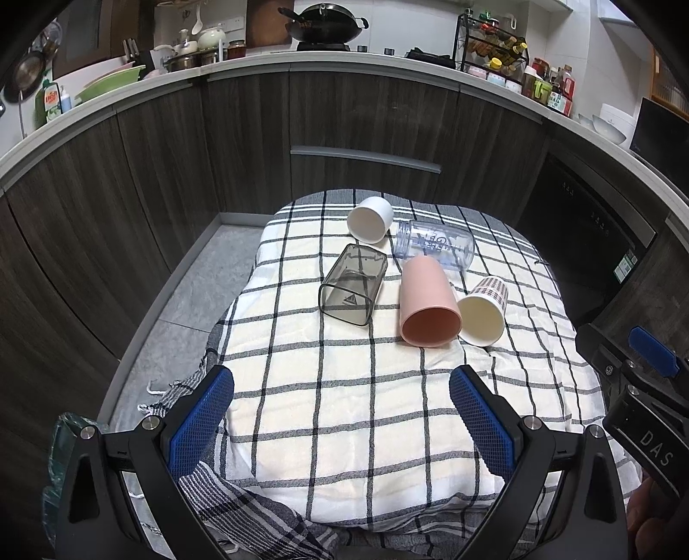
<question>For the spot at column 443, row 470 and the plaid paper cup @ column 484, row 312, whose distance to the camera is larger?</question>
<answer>The plaid paper cup @ column 484, row 312</answer>
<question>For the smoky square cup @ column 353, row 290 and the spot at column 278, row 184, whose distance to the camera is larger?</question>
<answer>The spot at column 278, row 184</answer>
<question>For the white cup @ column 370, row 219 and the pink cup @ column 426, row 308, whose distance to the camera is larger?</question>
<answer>The white cup</answer>
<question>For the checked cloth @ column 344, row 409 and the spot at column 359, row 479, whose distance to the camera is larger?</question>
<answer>The checked cloth @ column 344, row 409</answer>
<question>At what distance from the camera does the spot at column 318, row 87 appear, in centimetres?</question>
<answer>71.8 cm</answer>
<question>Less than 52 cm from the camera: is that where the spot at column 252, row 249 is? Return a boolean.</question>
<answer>False</answer>
